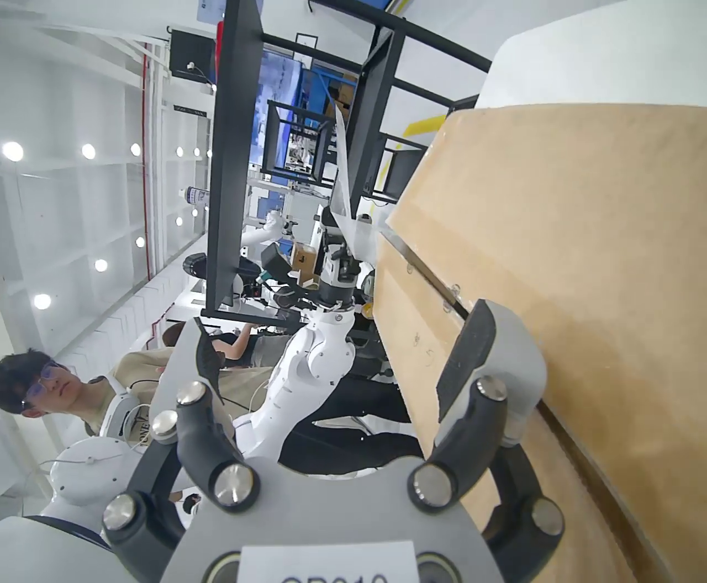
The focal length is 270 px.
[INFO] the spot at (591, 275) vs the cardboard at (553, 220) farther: The cardboard at (553, 220).
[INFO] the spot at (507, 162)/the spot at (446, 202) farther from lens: The spot at (446, 202).
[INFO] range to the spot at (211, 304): 69.2 centimetres.
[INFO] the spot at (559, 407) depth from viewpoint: 10.4 centimetres.
